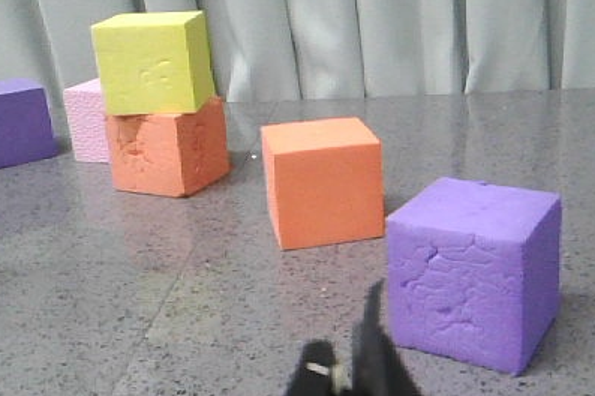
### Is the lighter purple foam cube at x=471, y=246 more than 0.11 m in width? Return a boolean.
False

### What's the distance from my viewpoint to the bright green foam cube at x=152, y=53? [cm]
48.4 cm

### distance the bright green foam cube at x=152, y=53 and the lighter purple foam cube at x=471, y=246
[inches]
11.2 in

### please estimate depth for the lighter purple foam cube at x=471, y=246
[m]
0.288 m

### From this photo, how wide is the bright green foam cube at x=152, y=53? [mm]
75 mm

